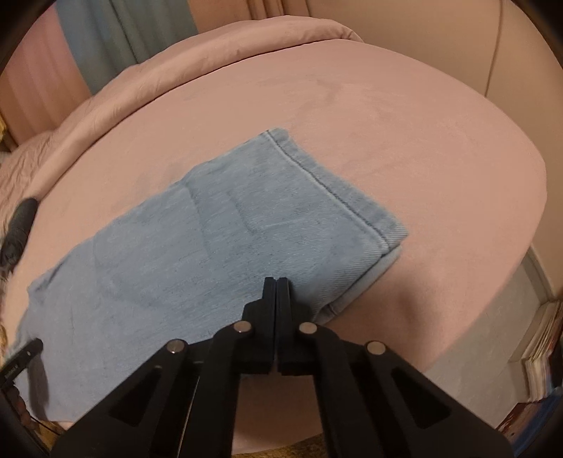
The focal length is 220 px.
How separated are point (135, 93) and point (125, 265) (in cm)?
48.7

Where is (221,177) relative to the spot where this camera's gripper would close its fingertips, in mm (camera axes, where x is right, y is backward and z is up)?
(-48, -28, 78)

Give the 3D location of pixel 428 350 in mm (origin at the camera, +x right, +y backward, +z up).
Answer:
(72, -76, -59)

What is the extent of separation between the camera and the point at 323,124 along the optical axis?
17.3 cm

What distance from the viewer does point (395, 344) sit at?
0.082 metres

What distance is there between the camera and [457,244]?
3.81 inches

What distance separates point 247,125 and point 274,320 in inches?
7.47

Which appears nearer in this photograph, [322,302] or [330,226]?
[322,302]

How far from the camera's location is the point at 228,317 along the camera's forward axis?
101 millimetres

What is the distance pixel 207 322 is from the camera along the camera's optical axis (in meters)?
0.101

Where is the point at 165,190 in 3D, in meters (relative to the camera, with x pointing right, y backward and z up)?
(-0.104, -0.170, 0.037)

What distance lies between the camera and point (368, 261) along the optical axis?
0.101 m

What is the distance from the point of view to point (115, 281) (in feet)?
0.418

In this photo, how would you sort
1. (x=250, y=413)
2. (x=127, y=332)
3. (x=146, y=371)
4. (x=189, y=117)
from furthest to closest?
(x=189, y=117) → (x=127, y=332) → (x=250, y=413) → (x=146, y=371)

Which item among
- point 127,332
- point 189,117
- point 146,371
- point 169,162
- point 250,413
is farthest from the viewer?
point 189,117

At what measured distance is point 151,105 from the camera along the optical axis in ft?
1.197

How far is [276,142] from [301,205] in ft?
0.232

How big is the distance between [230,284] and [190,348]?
49 millimetres

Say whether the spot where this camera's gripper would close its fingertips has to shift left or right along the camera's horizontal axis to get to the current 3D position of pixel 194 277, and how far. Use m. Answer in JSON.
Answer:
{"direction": "left", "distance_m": 0.053}

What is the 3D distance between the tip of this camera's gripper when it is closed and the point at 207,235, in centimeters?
5.9

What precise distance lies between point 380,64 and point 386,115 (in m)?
0.211

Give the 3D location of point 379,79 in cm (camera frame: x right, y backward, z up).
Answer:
(13.3, -22.1, 20.8)

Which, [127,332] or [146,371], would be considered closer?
[146,371]

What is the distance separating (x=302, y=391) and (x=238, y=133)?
0.213 m

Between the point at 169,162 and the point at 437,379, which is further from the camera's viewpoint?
the point at 169,162

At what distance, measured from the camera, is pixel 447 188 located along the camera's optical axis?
11.7 centimetres

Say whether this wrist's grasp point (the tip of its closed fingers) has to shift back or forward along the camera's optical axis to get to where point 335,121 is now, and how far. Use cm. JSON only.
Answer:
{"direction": "forward", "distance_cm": 4.5}
